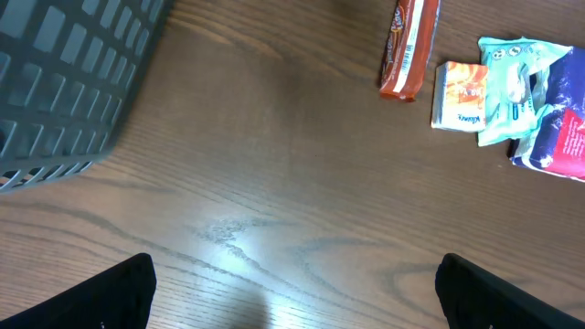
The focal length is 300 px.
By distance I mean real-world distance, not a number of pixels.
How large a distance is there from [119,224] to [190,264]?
0.091 metres

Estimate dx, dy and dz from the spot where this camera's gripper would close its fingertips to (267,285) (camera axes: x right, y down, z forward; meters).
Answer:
(-0.032, 0.106, 0.249)

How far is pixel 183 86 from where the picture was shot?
1.097 ft

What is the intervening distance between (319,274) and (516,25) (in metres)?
0.398

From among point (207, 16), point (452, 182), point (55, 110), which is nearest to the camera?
point (55, 110)

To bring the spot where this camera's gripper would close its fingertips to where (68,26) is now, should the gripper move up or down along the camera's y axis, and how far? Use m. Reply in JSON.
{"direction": "up", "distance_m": 0.121}

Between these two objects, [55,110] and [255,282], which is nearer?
[55,110]

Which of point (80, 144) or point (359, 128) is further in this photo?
point (359, 128)

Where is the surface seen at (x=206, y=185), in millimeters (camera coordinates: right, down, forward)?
(-101, 24, 338)

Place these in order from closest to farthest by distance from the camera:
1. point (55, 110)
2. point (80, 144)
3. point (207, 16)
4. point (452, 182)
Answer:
point (55, 110)
point (80, 144)
point (207, 16)
point (452, 182)

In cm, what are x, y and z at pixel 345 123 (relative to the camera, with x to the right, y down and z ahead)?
(5.9, -4.9, 35.1)

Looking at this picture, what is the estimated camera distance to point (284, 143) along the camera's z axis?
345mm

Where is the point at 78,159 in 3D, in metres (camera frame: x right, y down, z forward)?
(-0.194, -0.005, 0.262)

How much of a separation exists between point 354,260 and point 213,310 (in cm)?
17.3

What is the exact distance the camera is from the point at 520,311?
0.199ft

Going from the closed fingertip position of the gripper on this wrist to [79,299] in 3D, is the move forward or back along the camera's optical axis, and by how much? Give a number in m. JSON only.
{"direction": "back", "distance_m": 0.030}

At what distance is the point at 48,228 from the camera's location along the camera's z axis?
32.3 centimetres

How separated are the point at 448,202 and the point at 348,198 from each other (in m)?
0.125

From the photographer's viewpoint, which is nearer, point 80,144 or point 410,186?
point 80,144

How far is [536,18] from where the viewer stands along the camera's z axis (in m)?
0.374

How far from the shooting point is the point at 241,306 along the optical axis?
0.342m

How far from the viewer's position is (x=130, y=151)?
33.0cm

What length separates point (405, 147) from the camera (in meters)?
0.358

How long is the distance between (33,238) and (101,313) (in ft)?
1.146

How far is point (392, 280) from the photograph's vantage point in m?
0.357

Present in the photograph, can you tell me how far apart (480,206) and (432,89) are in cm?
15.7

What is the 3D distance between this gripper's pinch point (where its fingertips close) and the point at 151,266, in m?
0.046
